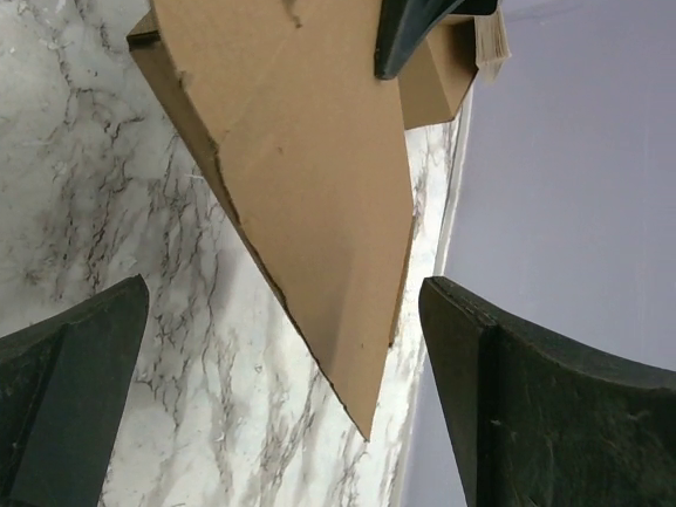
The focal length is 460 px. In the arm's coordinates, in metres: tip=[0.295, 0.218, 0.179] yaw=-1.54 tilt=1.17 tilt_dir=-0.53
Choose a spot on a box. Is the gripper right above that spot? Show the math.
Box: pixel (252, 50)
Spot straight below the gripper: (282, 284)
Gap right in the picture ≈ -0.045 m
Gap up in the picture ≈ 0.054 m
Picture right, in the arm's axes = (cos(yaw), sin(yaw)) = (cos(-1.54), sin(-1.54)) = (0.031, -1.000)
Picture up, in the arm's axes = (-sin(yaw), cos(yaw)) = (1.000, 0.031)
Move = gap right × picture right + gap up × picture up = -0.045 × (0.031, -1.000) + 0.054 × (1.000, 0.031) = (0.053, 0.047) m
New position = tip + move = (0.295, 0.218) + (0.053, 0.047) = (0.348, 0.265) m
Length of the move = √(0.053² + 0.047²) = 0.071 m
Lined up (within 0.02 m)? 0.071 ≥ 0.02, so no
